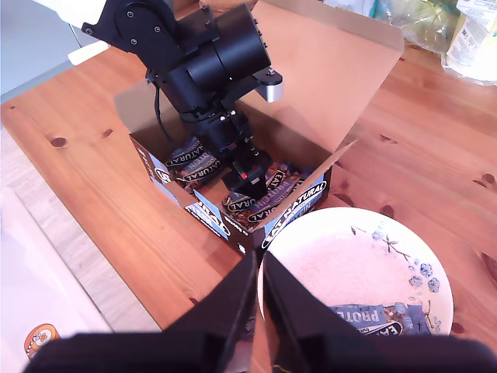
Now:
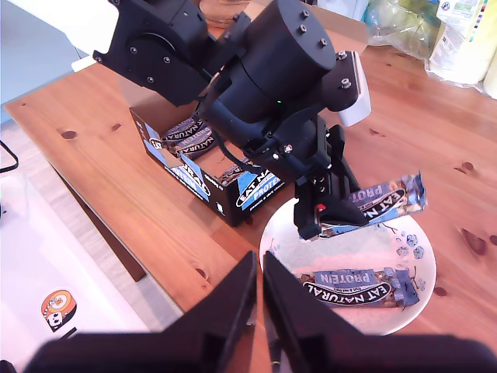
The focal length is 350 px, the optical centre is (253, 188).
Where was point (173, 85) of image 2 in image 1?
moved
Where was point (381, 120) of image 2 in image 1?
[393, 123]
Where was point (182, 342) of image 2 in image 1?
on the gripper
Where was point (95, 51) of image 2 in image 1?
moved
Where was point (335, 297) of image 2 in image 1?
hidden
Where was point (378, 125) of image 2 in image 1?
[389, 130]
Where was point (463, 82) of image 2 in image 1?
[483, 80]
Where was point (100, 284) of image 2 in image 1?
[87, 317]
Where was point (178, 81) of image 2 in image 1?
moved
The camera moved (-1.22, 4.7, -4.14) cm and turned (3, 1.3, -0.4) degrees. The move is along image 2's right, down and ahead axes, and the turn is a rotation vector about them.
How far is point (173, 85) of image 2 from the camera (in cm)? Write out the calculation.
Match in image 1: it moved, so can't triangulate
Estimated depth ≈ 26.5 cm
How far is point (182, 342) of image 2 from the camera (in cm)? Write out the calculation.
Match in image 1: it moves with the camera, so can't triangulate
Estimated depth ≈ 5.6 cm
